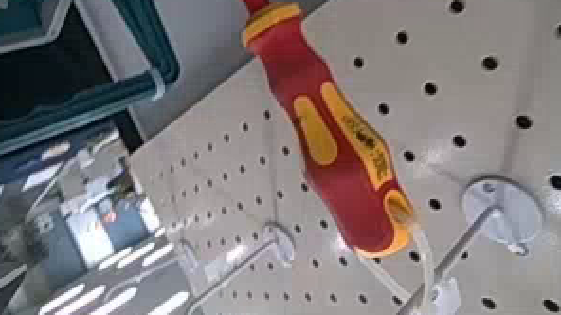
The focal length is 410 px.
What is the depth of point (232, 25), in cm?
33.5
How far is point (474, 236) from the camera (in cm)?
17.7
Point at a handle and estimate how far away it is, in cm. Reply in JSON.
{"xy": [345, 150], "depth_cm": 14.1}
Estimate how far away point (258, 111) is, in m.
0.302
